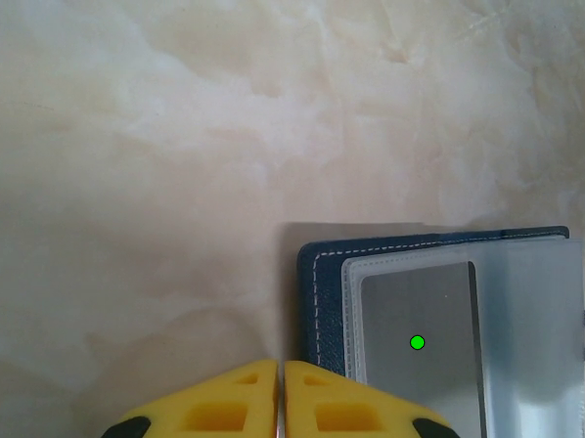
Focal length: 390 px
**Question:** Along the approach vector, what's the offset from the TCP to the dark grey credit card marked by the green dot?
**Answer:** Approximately 2.1 cm.

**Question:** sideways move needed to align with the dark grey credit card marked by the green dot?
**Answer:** 4.1 cm right or so.

